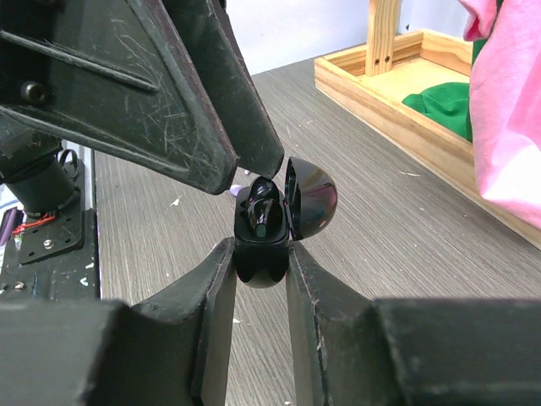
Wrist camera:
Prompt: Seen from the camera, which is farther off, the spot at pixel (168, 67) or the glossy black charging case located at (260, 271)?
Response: glossy black charging case located at (260, 271)

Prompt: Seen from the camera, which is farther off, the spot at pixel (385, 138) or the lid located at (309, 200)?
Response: spot at pixel (385, 138)

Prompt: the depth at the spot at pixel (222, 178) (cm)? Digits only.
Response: 9.8

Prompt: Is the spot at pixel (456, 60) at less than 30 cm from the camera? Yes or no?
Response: no

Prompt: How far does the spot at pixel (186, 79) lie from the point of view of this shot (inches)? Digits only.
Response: 3.7

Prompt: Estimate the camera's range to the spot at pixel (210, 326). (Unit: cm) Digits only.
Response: 8.2

